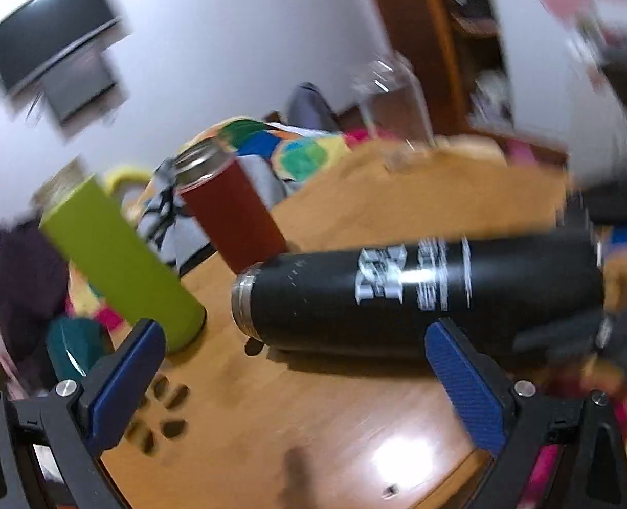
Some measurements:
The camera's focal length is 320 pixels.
More than 30cm between the camera and the spot at <329, 287>? Answer: No.
Depth estimate for the spot at <84, 187>, please. Answer in cm. Answer: 17.1cm.
Identify the one closer to the camera: the spot at <227, 439> or the spot at <77, 64>. Answer: The spot at <227, 439>.
Length of the straight line joining the spot at <228, 33> and the spot at <464, 129>? Answer in cm. Answer: 141.8cm.
how far away is the spot at <380, 236> from the camera in this shot
Answer in cm. Answer: 26.5cm.
